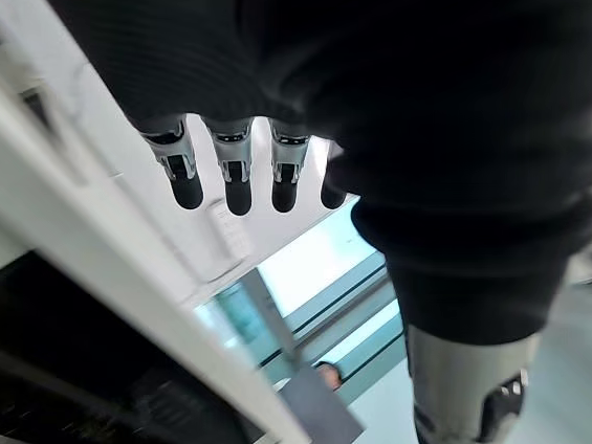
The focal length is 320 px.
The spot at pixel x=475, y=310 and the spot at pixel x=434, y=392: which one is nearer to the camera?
spot at pixel x=475, y=310
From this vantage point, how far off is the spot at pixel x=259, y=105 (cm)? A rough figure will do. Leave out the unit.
9
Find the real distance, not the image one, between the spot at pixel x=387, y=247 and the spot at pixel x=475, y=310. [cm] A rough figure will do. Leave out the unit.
2
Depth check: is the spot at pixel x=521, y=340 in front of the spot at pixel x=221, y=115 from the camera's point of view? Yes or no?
yes
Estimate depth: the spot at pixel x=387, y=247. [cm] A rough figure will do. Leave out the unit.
7
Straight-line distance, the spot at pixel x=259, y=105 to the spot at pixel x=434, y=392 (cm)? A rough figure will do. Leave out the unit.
11
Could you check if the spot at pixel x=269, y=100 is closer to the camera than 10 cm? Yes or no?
yes
